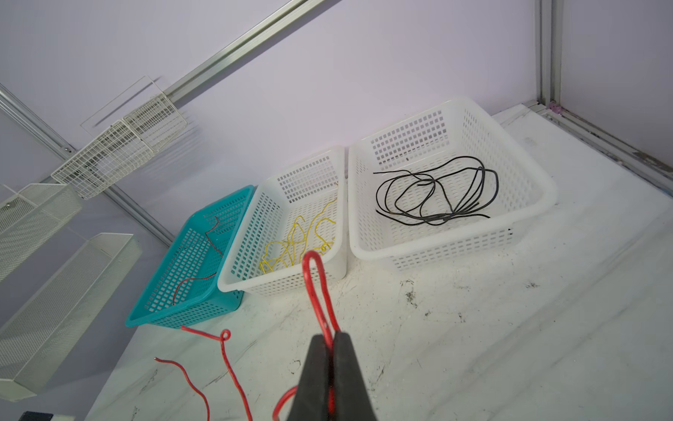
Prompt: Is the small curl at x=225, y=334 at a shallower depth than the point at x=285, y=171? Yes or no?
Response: yes

